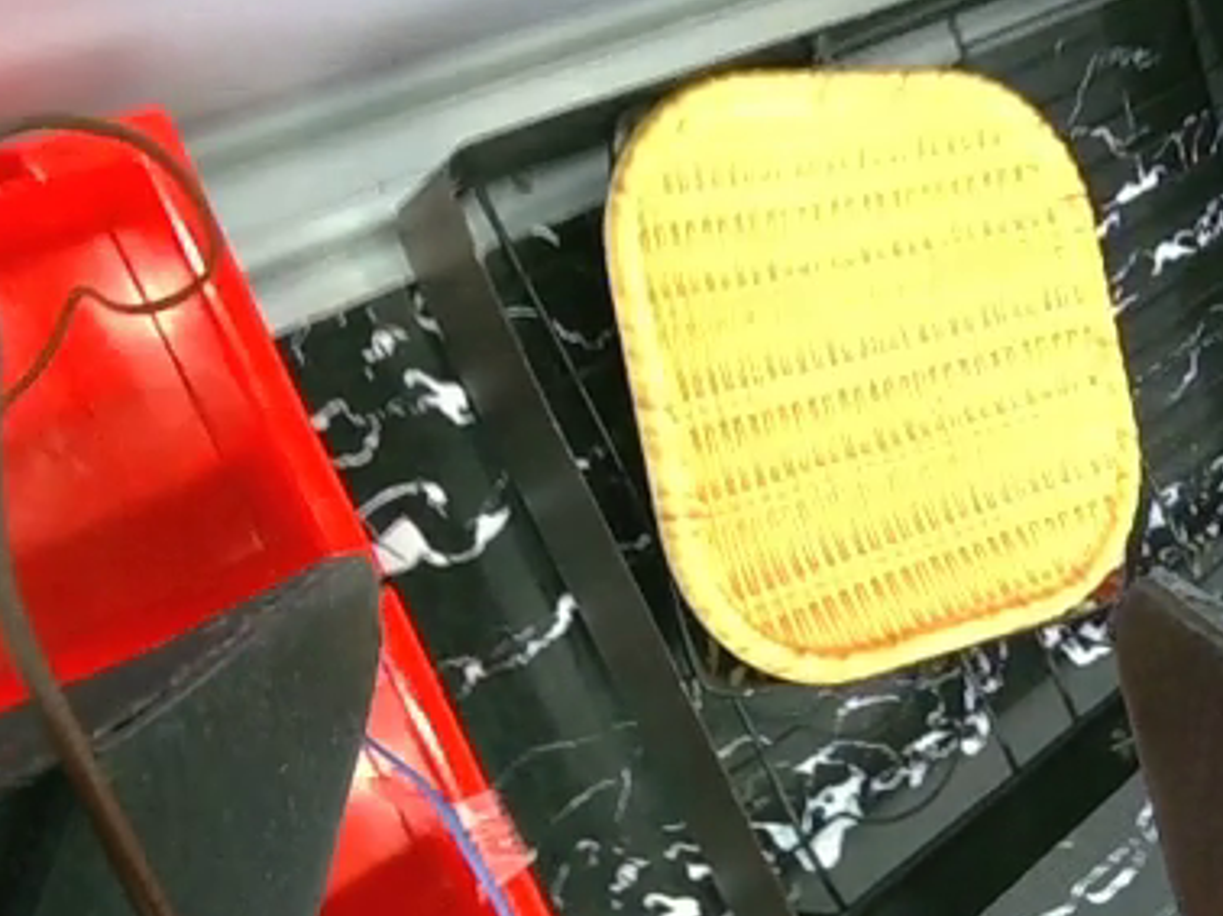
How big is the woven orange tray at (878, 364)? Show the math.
Physical size ≈ 19.8 cm
Edges: (817, 72), (933, 656)
Size in pixels = sqrt((933 - 817)^2 + (656 - 72)^2) = 595 px
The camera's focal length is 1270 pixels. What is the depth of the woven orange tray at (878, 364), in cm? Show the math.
Distance from the camera = focal length * physical size / size in pixels = 1270 * 19.8 / 595 = 42.3 cm
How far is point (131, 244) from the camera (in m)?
0.334
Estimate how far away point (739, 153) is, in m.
0.409
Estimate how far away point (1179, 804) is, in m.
0.130
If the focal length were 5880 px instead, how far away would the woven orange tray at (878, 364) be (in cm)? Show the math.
Distance from the camera = focal length * physical size / size in pixels = 5880 * 19.8 / 595 = 195.7 cm
